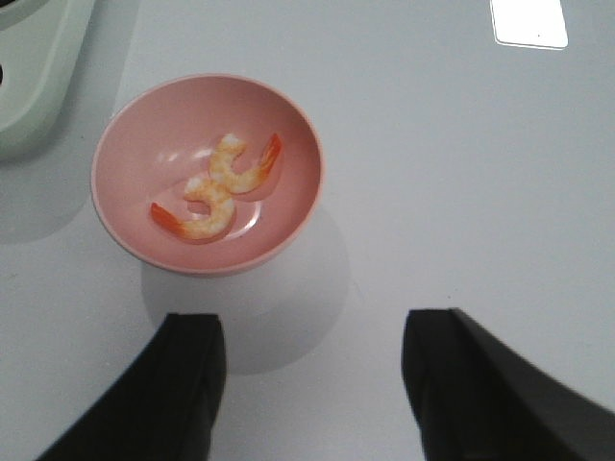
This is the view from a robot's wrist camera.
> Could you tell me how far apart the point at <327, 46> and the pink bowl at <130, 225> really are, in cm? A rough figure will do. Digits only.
23
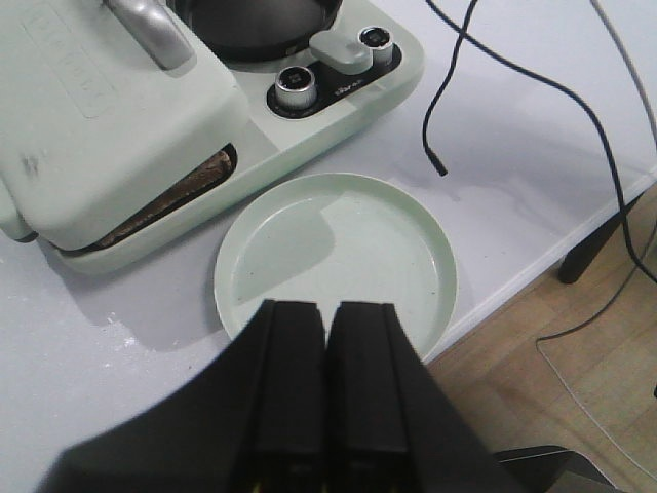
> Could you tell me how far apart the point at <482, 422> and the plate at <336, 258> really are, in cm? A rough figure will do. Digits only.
85
